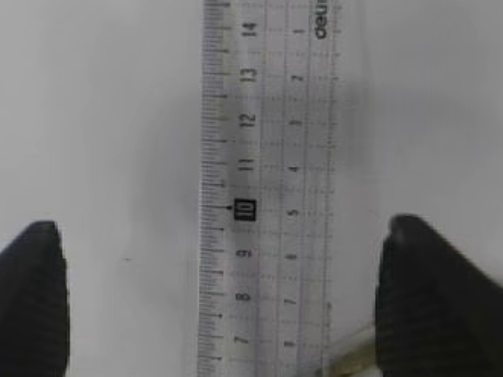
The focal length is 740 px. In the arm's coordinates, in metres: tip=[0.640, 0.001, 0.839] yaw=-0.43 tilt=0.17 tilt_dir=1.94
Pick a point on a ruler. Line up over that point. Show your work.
Ruler: pixel (272, 6)
Going straight down, the gripper lands at: (240, 133)
Error right in the image ≈ 0.006 m
Error up in the image ≈ 0.028 m
Image right, in the arm's axes = (cos(yaw), sin(yaw)) = (cos(-0.43), sin(-0.43)) = (0.909, -0.417)
Image up, in the arm's axes = (-sin(yaw), cos(yaw)) = (0.417, 0.909)
Move = error right × image right + error up × image up = 0.006 × (0.909, -0.417) + 0.028 × (0.417, 0.909) = (0.017, 0.023) m
Goal = tip + move = (0.640, 0.001) + (0.017, 0.023) = (0.657, 0.024) m
Length of the move = √(0.017² + 0.023²) = 0.029 m
Lined up to begin with (within 0.02 m)? 0.029 ≥ 0.02, so no
